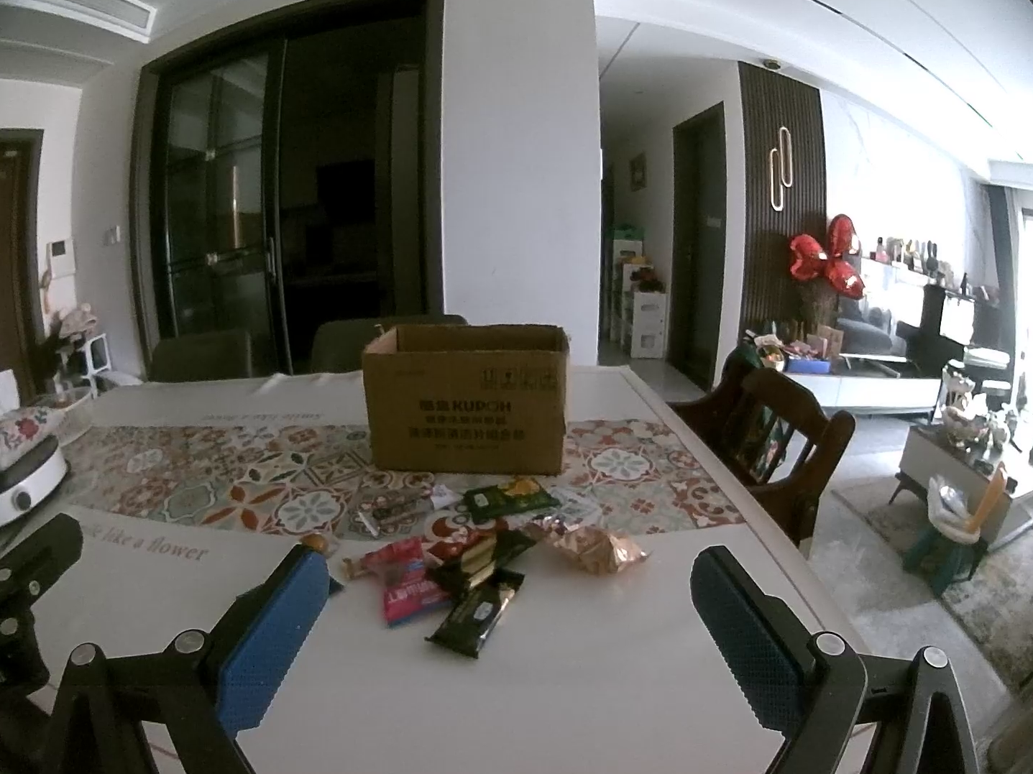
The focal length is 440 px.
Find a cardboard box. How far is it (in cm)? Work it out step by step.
Pixel: (457, 399)
Endpoints: (366, 399), (565, 399)
Size in the image = 565 - 366 = 199 px
Real size ≈ 22.4 cm
Distance = focal length · real size / size in the image = 440 · 22.4 / 199 = 49.5 cm
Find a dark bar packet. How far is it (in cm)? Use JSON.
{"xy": [469, 623], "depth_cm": 29.7}
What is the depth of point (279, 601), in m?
0.078
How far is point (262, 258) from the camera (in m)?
1.608
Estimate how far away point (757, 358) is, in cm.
78.5
